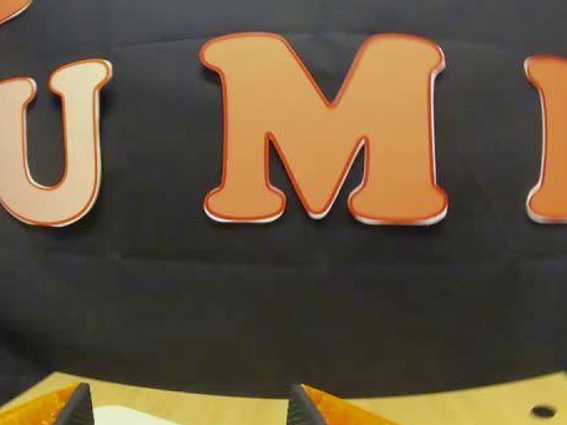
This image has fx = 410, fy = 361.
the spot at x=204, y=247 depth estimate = 62.4 centimetres
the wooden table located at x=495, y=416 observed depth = 53.1 centimetres
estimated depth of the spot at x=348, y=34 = 55.7 centimetres
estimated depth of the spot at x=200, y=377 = 65.8 centimetres
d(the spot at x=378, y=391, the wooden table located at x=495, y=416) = 23.0 centimetres
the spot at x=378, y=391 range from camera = 63.0 centimetres
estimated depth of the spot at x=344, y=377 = 63.5 centimetres
